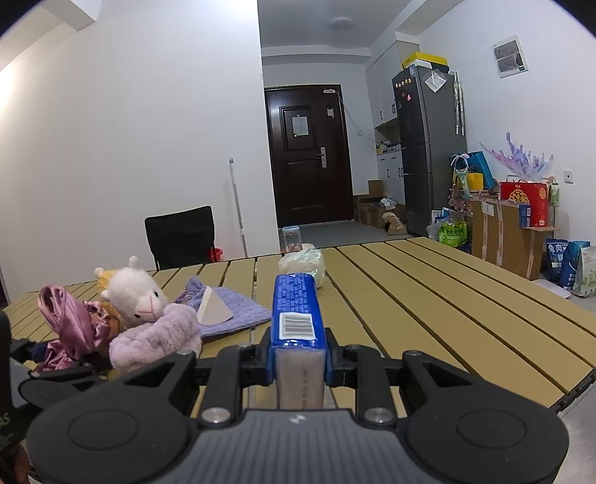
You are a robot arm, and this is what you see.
### how far between the spot at 488,347 and the blue packet at pixel 296,309
Round it.
0.2 m

### What's the distance from my viewpoint to the spot at 311,357? Round it.
0.1 m

### Tell me the distance from the viewpoint to the spot at 418,181. Round it.
2.5 m

### How far back from the lens is the spot at 441,91? Round it.
2.1 m

### What's the distance to the spot at 186,250 from the camera position? Round it.
1.3 m

### How far is the spot at 488,347 from where the picture was taken? Round it.
0.2 m

### For this image, determine the depth of the spot at 330,152. Round it.
3.9 m

